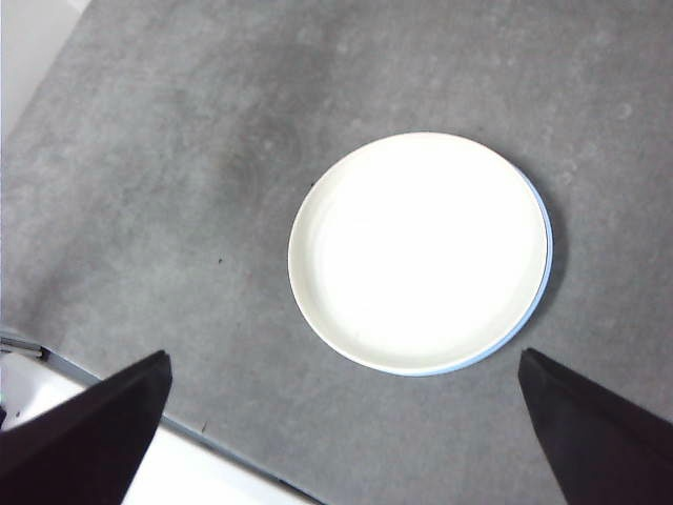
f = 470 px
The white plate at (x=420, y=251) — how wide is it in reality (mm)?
About 216 millimetres
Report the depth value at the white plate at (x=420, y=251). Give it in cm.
About 39.6 centimetres
